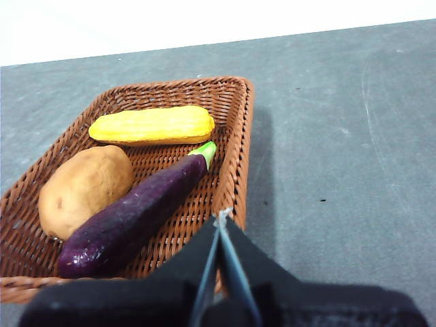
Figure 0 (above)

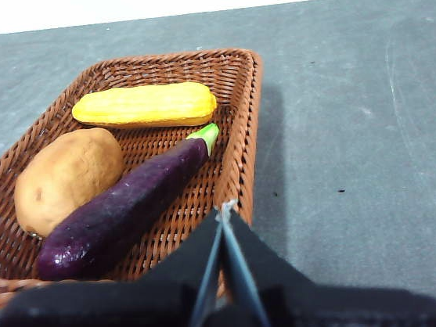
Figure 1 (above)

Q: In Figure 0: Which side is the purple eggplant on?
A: left
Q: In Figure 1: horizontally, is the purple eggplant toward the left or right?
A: left
